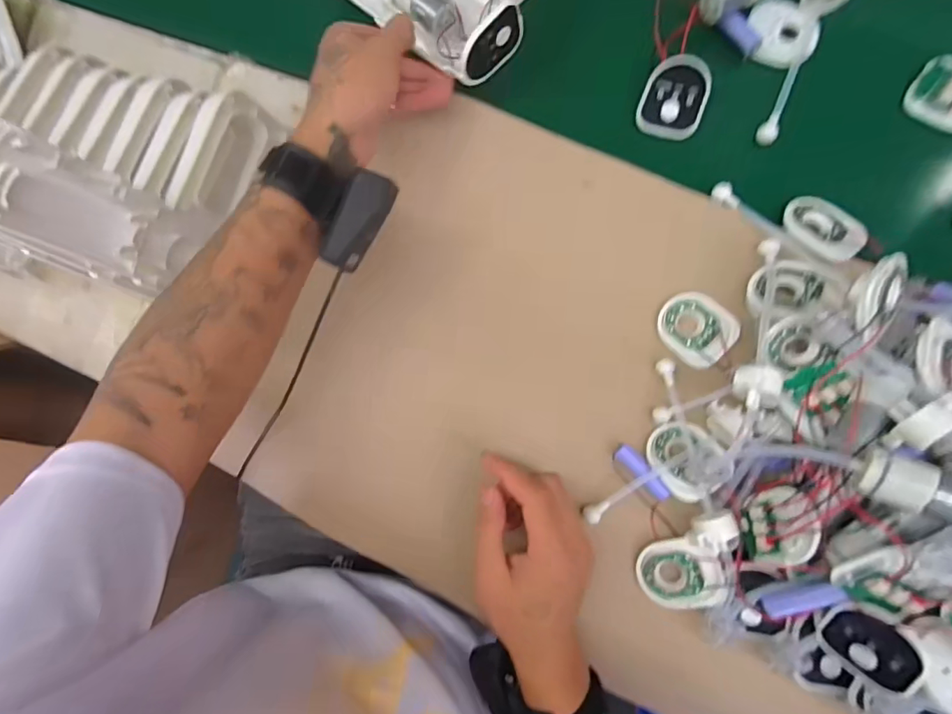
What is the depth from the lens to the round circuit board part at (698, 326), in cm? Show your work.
Edge pixels: (662, 305), (727, 355)
Actual size across the line of sight ≈ 6.6 cm
Size in the image = √((727 - 662)² + (355 - 305)²) = 82 px
Focal length ≈ 490 px
Depth = focal length × actual size / size in the image = 490 × 6.6 / 82 = 39.4 cm
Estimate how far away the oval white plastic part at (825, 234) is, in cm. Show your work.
Edge pixels: (786, 205), (859, 254)
Actual size across the line of sight ≈ 6.8 cm
Size in the image = √((859 - 786)² + (254 - 205)²) = 88 px
Depth = focal length × actual size / size in the image = 490 × 6.8 / 88 = 37.9 cm
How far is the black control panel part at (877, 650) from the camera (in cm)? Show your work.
Edge pixels: (834, 611), (913, 686)
Actual size across the line of sight ≈ 6.8 cm
Size in the image = √((913 - 834)² + (686 - 611)²) = 109 px
Depth = focal length × actual size / size in the image = 490 × 6.8 / 109 = 30.6 cm
